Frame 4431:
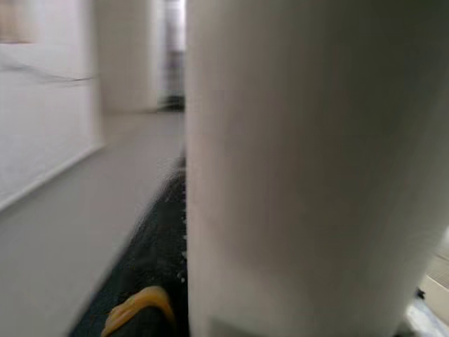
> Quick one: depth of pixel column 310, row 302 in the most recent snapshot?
About 66 mm.
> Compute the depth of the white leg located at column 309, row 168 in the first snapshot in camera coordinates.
The depth is 52 mm.
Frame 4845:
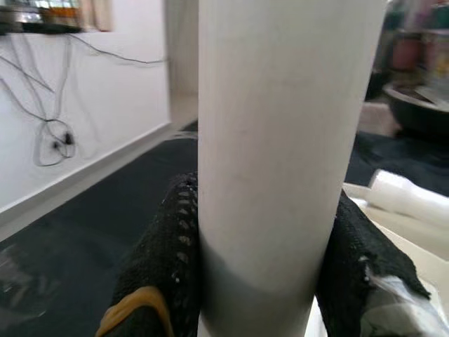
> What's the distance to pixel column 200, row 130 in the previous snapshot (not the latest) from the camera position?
I'd say 60 mm.
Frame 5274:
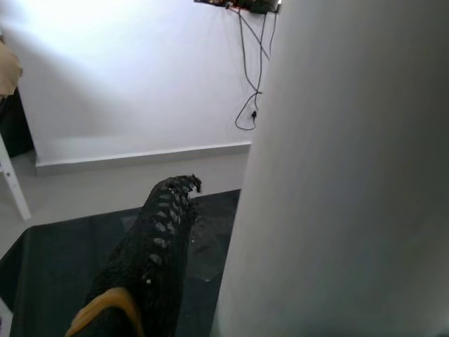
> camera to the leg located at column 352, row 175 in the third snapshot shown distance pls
Its depth is about 43 mm.
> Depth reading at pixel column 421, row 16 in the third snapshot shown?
Roughly 36 mm.
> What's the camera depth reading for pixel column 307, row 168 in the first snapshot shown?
Depth: 52 mm.
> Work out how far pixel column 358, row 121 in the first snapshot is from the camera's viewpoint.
Somewhere near 47 mm.
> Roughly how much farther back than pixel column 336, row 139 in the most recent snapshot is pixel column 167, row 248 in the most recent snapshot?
The gap is 25 mm.
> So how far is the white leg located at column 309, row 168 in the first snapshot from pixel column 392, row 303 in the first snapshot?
~40 mm
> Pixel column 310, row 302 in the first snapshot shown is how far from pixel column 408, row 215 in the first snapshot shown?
It's about 29 mm.
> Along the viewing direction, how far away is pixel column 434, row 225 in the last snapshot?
Pixel column 434, row 225 in the last snapshot sits about 43 mm away.
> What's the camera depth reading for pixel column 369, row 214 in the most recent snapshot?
43 mm from the camera.
